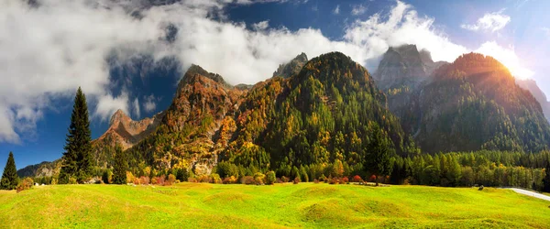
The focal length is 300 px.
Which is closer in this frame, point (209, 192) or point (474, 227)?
point (474, 227)

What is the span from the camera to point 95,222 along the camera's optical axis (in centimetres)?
3847

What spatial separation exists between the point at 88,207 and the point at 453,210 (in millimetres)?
56734

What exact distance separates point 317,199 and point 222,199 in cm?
1994

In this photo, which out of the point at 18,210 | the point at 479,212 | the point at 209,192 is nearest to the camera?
the point at 18,210

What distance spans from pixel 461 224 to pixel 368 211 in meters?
20.7

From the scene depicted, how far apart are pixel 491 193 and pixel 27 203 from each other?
9822 centimetres

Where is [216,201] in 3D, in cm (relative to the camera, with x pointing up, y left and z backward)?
(-1689, 1123, -5850)

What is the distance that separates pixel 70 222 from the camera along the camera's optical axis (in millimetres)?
37625

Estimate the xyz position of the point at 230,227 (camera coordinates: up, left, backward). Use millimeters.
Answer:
(-13979, 5490, -37438)

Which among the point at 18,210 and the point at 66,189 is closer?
the point at 18,210

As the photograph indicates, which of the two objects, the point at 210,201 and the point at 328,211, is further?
the point at 210,201

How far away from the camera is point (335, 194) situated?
66562 mm

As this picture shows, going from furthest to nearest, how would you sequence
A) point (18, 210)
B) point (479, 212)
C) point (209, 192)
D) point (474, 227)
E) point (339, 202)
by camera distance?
point (209, 192) → point (339, 202) → point (479, 212) → point (18, 210) → point (474, 227)

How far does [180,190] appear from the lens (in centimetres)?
7575

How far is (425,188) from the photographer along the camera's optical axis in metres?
74.8

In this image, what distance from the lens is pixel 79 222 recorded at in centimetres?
3784

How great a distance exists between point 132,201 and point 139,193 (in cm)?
650

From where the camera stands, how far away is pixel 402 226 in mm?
34312

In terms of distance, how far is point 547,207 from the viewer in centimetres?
5941

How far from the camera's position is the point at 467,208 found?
54031 millimetres

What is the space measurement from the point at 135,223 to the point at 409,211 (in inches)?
1658

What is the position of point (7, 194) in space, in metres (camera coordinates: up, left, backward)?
(-14.05, 46.82, -53.12)
